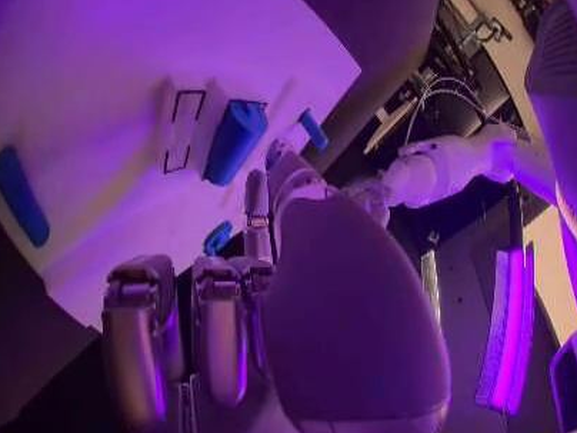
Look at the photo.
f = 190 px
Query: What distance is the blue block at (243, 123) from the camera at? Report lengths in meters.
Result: Depth: 0.120 m.
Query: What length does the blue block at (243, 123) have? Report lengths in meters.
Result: Roughly 0.061 m.
